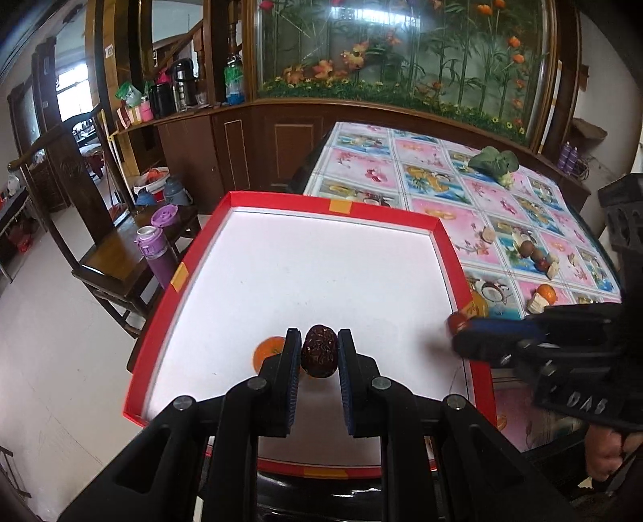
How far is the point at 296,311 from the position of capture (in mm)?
205

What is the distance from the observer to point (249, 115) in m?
1.188

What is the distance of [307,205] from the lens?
284 mm

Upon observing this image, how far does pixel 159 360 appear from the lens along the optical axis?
158mm

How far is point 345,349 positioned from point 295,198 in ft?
0.714

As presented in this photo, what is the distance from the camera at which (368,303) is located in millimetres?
217

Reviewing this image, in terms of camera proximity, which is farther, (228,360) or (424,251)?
(424,251)

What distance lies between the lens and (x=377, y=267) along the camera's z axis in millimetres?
249

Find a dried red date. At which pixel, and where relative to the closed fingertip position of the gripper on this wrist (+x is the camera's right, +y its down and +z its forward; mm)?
(320, 350), offset (1, 2, -17)

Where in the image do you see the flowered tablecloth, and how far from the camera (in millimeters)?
[425,154], 515 millimeters

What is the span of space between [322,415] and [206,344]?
10.4 cm

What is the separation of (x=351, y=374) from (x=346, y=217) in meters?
0.230

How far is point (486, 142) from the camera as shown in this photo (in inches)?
41.47

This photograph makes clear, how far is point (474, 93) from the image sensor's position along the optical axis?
0.953 m

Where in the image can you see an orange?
[267,351]

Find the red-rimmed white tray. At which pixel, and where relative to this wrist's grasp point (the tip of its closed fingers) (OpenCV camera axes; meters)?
(441, 236), offset (0.145, -0.076, 0.136)

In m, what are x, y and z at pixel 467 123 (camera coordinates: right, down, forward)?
(0.862, -0.866, 1.058)

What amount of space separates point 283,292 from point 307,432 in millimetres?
119

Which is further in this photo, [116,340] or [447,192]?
[116,340]

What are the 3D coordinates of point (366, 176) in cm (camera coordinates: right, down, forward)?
(8.2, -16.6, 40.3)

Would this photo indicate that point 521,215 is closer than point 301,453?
No
